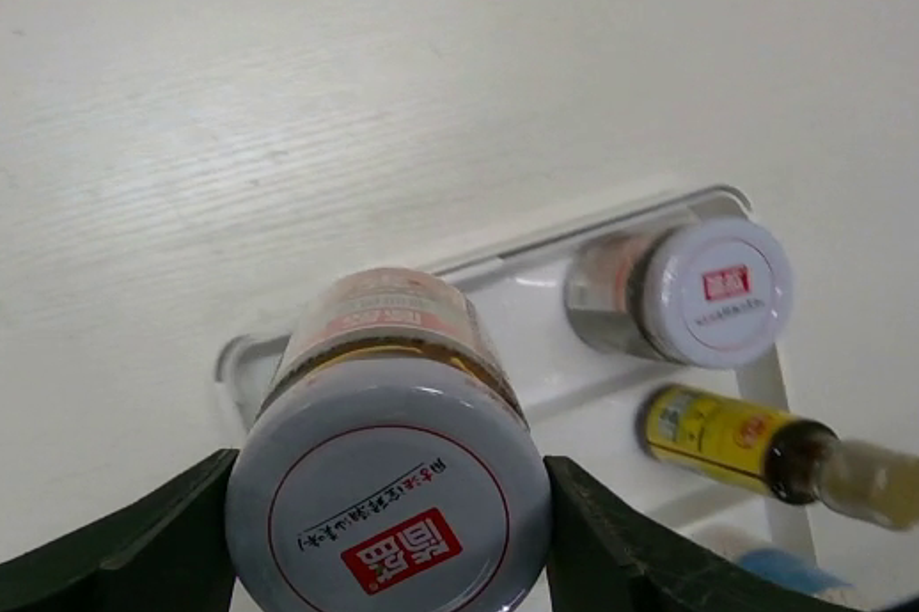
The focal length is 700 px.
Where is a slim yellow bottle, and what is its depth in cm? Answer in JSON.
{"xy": [769, 451], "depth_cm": 28.6}
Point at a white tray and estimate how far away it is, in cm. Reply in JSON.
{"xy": [579, 392], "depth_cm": 37.4}
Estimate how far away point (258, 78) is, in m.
0.33
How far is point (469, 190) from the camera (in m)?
0.36
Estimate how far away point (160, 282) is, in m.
0.33
